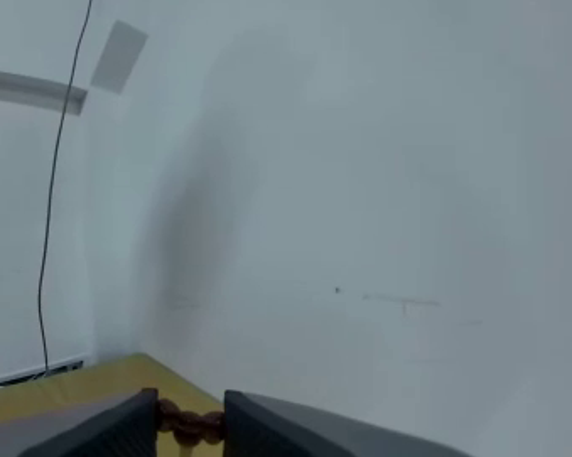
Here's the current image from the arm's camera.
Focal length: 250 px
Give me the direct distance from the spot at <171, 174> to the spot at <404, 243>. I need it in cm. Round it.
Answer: approximately 45cm
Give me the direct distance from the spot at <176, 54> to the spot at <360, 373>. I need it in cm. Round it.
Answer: approximately 73cm
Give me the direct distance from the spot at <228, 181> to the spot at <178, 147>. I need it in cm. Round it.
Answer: approximately 17cm
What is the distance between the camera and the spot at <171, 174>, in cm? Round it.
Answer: approximately 52cm
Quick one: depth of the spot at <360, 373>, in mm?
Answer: approximately 338mm
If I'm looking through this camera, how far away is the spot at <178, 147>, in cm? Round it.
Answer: approximately 51cm
